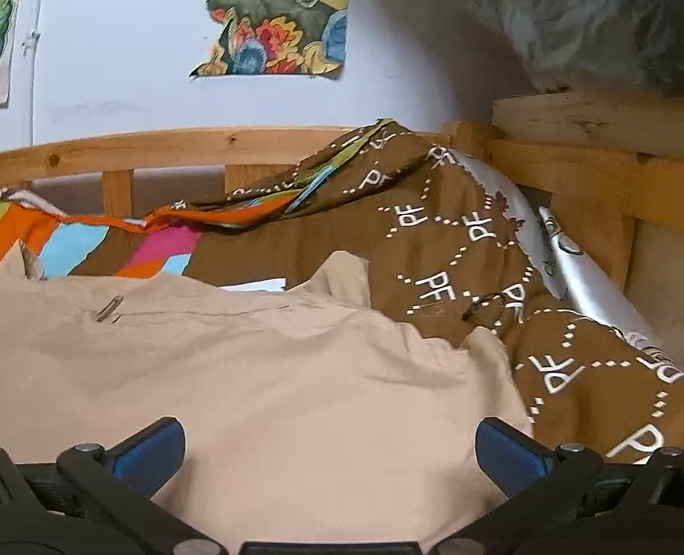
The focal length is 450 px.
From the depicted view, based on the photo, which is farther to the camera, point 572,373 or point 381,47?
point 381,47

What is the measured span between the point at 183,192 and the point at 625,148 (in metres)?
0.571

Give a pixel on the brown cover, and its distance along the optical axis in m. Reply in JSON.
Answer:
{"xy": [476, 259], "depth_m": 0.368}

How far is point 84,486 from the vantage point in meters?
0.065

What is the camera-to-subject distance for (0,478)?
0.203 feet

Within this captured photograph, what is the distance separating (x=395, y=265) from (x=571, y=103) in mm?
296

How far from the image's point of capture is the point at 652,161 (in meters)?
0.295

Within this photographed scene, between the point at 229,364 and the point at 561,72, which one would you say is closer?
the point at 229,364

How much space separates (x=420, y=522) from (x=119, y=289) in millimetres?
336

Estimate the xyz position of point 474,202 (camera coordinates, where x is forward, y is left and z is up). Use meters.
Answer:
(0.406, -0.124, 0.071)

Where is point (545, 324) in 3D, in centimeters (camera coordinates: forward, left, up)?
(28.8, -14.1, -3.1)

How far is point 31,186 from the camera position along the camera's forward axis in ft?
1.936

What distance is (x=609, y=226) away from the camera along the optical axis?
0.359 meters

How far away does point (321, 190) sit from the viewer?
51.7 centimetres

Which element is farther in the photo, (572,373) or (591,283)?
(591,283)

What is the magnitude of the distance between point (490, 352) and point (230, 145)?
1.603 feet

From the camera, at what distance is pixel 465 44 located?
0.649 m

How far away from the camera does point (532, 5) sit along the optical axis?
35.2cm
